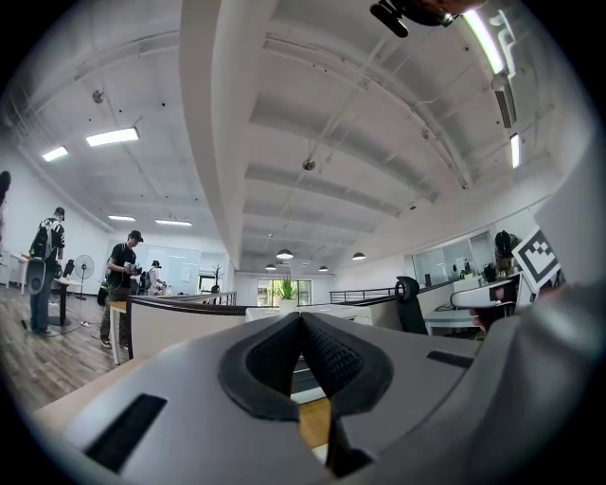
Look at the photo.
> Can you tell me whether the spot at (206,304) or the spot at (180,235) is closer to the camera?
[a] the spot at (206,304)
[b] the spot at (180,235)
a
> What is the depth value of the spot at (419,298)?
[a] 1.0 metres
[b] 2.9 metres
[c] 5.1 metres
[d] 1.7 metres
a
> Report the depth value at the spot at (422,170).
[a] 2.6 metres
[b] 1.4 metres
a
> Which has the larger depth value, the spot at (310,184) or the spot at (274,264)?
[a] the spot at (274,264)
[b] the spot at (310,184)
a
> How much distance separates the camera from the spot at (239,293)?
[a] 2.3 metres
[b] 5.0 metres
b
